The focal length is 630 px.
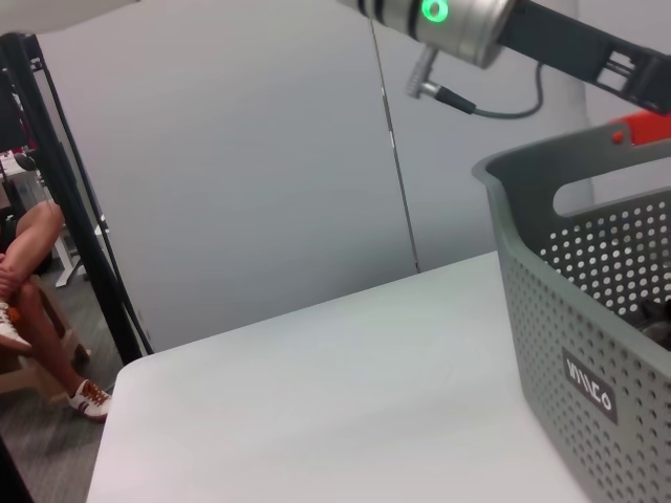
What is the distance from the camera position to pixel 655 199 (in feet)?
1.643

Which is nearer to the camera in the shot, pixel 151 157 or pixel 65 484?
pixel 151 157

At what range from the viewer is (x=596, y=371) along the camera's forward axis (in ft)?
1.063

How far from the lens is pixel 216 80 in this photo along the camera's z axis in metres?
0.748

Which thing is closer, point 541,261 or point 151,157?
point 541,261

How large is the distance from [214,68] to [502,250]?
18.02 inches

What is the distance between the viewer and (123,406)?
628 millimetres

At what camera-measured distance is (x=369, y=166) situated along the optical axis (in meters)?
0.799

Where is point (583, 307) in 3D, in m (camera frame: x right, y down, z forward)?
(0.117, 0.025, 0.310)

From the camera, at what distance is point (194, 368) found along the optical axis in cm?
66.5

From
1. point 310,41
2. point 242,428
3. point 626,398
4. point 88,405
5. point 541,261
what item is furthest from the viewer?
point 88,405

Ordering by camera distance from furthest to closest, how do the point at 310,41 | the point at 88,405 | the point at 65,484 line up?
the point at 88,405, the point at 65,484, the point at 310,41

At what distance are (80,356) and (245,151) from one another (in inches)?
73.68

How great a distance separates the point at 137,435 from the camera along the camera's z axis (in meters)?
0.574

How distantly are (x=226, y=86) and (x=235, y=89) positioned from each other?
0.010 meters

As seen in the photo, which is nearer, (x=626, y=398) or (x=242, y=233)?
(x=626, y=398)

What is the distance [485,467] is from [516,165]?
215 mm

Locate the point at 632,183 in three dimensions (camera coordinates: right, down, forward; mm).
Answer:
(328, -81, 724)

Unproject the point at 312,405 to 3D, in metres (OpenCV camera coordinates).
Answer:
(-0.025, 0.131, 0.554)

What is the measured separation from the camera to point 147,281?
2.743 feet

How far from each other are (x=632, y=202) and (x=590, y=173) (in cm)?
4.6

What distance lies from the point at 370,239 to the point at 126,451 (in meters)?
0.405

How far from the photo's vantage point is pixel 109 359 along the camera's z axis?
2360mm
